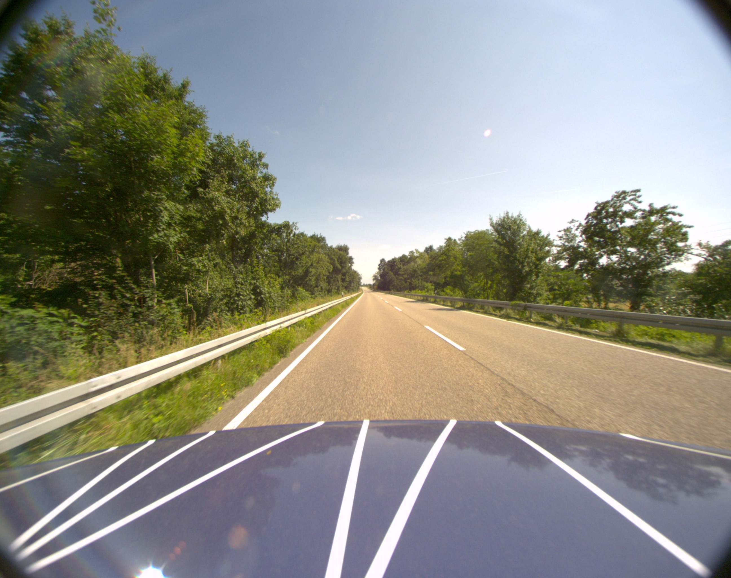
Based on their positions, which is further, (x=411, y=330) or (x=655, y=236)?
(x=655, y=236)

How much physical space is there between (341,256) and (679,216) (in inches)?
2474

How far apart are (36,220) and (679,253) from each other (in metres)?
23.4

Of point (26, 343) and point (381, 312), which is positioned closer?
point (26, 343)

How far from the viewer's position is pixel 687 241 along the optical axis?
10.2 metres

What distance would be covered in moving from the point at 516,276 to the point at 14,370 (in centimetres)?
2138

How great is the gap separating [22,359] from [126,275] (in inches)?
273

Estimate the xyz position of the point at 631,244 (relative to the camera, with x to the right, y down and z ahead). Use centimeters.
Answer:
(1250, -223, 1215)

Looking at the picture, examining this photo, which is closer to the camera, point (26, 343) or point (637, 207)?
point (26, 343)

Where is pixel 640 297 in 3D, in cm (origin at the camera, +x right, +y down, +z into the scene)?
(1140, 21, 1071)

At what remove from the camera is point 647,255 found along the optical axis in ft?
35.7

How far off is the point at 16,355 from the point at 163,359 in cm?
209

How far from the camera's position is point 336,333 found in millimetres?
10003

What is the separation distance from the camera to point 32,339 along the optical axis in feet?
15.3

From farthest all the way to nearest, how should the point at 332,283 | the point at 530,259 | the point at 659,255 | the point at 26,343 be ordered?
the point at 332,283, the point at 530,259, the point at 659,255, the point at 26,343

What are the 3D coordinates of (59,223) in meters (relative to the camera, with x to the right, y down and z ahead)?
(-9.70, -2.16, 8.09)

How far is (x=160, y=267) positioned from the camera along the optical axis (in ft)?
30.8

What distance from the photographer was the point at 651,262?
12.3m

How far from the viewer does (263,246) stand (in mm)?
12323

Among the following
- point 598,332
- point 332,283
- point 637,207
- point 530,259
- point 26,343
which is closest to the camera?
point 26,343

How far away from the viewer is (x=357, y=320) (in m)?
13.8

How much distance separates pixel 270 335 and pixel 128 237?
5.64 meters

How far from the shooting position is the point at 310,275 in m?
36.0
